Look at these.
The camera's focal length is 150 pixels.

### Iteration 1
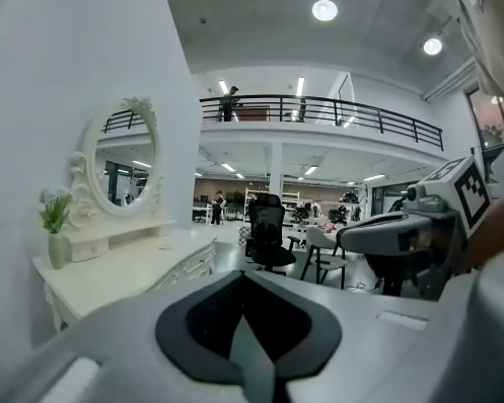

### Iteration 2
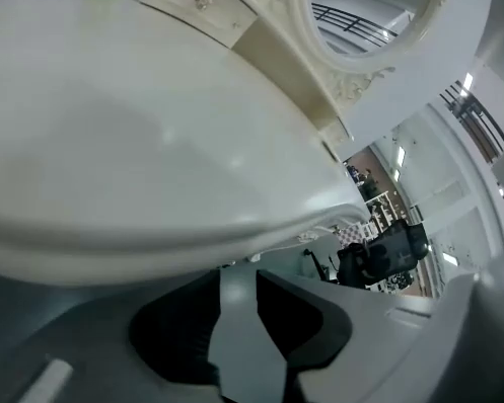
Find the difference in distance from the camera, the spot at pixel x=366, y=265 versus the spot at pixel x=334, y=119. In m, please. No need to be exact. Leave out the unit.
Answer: 0.9
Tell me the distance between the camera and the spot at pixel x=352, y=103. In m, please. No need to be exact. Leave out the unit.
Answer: 0.5
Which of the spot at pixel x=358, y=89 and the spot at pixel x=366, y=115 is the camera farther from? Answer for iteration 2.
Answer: spot at pixel x=366, y=115
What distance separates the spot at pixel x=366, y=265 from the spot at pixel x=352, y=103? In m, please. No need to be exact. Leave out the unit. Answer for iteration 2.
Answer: 1.5
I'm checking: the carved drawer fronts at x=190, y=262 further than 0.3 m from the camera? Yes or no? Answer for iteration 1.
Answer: Yes
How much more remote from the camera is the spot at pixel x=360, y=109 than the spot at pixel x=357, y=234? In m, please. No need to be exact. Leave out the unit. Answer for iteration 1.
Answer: 3.2
